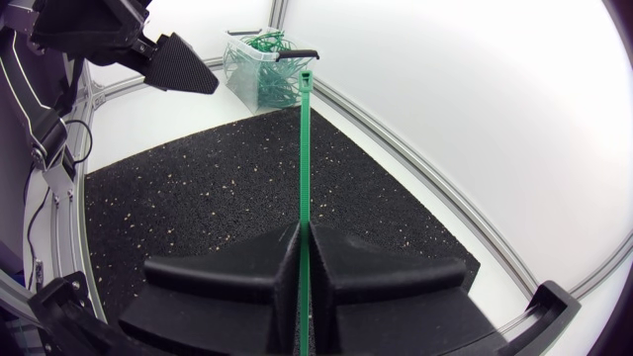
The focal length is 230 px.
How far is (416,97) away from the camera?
490 mm

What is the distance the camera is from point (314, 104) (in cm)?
64.9

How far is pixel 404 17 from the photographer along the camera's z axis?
16.57 inches

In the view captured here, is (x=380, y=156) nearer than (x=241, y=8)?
Yes

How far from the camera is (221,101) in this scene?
564mm

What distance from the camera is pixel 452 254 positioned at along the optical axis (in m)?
0.35

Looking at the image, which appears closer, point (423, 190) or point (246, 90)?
point (423, 190)

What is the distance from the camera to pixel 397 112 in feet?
1.80

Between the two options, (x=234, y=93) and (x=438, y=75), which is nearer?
(x=438, y=75)

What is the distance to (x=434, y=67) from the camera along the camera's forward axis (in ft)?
1.39

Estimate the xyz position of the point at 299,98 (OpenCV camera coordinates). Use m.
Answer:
(-0.022, -0.185, 0.588)

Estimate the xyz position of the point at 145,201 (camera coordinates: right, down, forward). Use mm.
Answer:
(-268, 57, 301)

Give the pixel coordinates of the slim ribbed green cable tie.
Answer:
(305,148)

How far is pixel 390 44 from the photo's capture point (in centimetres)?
48.5

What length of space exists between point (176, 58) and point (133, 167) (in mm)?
318

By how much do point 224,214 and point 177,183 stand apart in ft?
0.35

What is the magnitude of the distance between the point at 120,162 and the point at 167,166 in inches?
4.60

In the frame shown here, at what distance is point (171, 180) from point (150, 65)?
257mm
